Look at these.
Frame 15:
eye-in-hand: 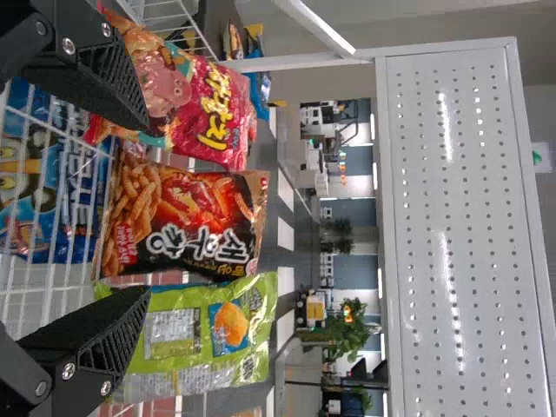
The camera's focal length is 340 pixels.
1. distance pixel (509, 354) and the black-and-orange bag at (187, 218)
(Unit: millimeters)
417 millimetres.
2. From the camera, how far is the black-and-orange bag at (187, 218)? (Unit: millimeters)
426 millimetres.
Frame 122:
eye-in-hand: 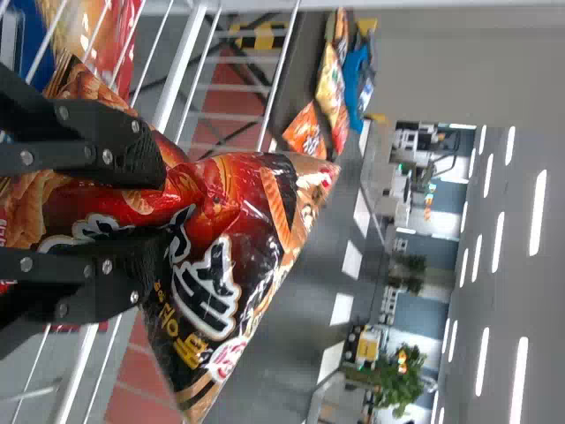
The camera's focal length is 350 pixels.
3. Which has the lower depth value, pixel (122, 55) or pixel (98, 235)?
Pixel (98, 235).
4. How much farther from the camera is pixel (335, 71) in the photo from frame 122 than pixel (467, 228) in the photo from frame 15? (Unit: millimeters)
699 millimetres.
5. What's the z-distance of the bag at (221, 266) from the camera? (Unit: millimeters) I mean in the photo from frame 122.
166 millimetres.
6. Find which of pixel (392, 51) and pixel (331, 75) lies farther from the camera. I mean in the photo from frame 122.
Pixel (392, 51).
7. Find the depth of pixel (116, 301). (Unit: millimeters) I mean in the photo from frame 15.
142 millimetres.
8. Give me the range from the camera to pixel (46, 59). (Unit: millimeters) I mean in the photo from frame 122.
227 millimetres.
